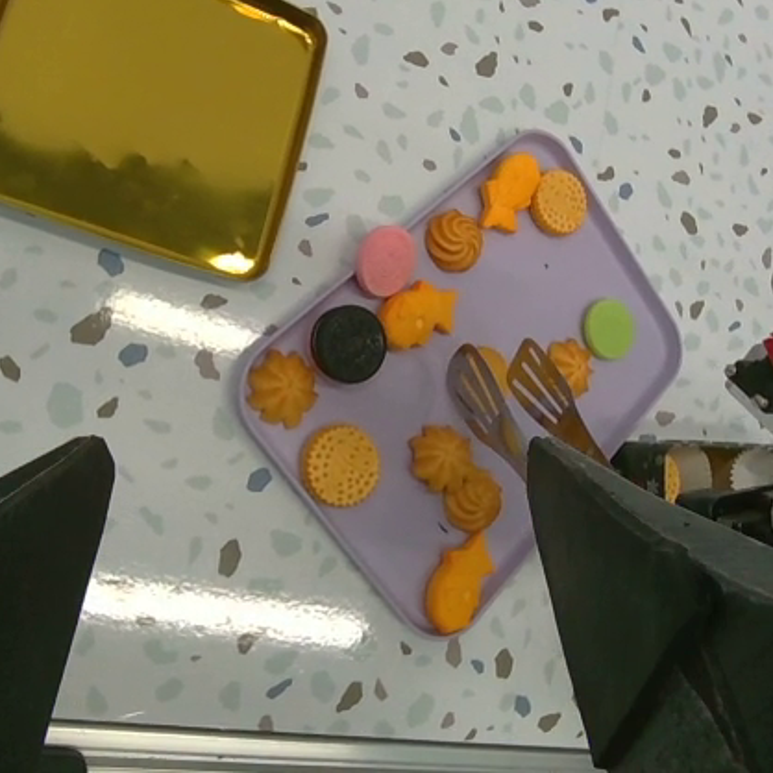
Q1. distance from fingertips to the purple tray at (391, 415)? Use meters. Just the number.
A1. 0.301

